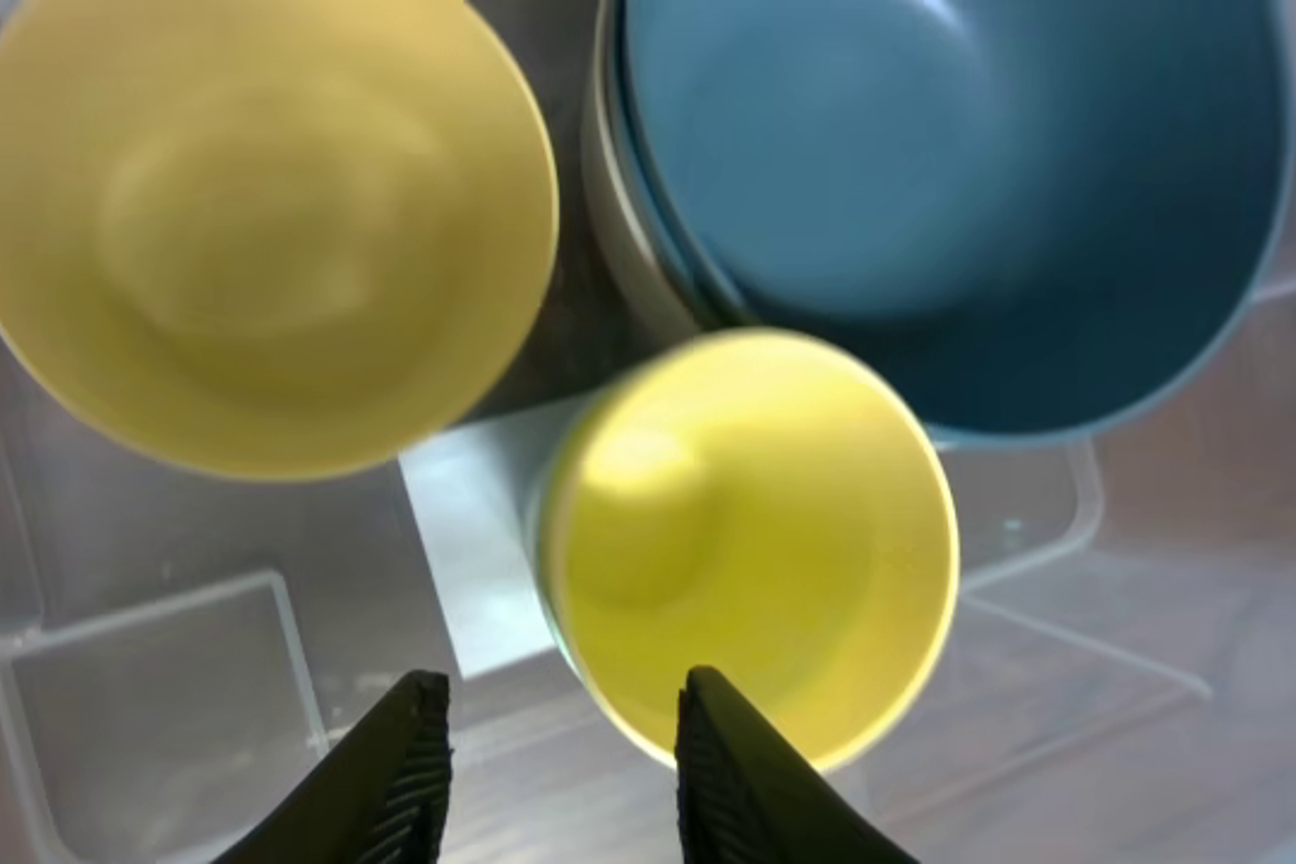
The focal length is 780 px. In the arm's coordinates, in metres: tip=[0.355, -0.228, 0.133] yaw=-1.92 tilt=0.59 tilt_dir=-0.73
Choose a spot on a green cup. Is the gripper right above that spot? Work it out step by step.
Green cup: at (757, 553)
Where the gripper would land: (425, 585)
Error right in the picture ≈ 0.076 m
Error up in the picture ≈ 0.013 m
Picture right, in the arm's axes = (cos(yaw), sin(yaw)) = (cos(-1.92), sin(-1.92)) = (-0.342, -0.940)
Picture up, in the arm's axes = (-sin(yaw), cos(yaw)) = (0.940, -0.342)
Move = error right × picture right + error up × picture up = 0.076 × (-0.342, -0.940) + 0.013 × (0.940, -0.342) = (-0.014, -0.076) m
Goal = tip + move = (0.355, -0.228) + (-0.014, -0.076) = (0.341, -0.304) m
Distance to move = √((-0.014)² + (-0.076)²) = 0.077 m
Lined up (within 0.02 m)? 0.077 ≥ 0.02, so no
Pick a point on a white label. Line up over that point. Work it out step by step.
White label: at (471, 550)
Where the gripper would land: (425, 585)
Error right in the picture ≈ 0.013 m
Error up in the picture ≈ 0.010 m
Picture right, in the arm's axes = (cos(yaw), sin(yaw)) = (cos(-1.92), sin(-1.92)) = (-0.342, -0.940)
Picture up, in the arm's axes = (-sin(yaw), cos(yaw)) = (0.940, -0.342)
Move = error right × picture right + error up × picture up = 0.013 × (-0.342, -0.940) + 0.010 × (0.940, -0.342) = (0.005, -0.016) m
Goal = tip + move = (0.355, -0.228) + (0.005, -0.016) = (0.360, -0.244) m
Distance to move = √(0.005² + (-0.016)²) = 0.017 m
Lined up before the move (within 0.02 m)? 0.017 < 0.02, so yes
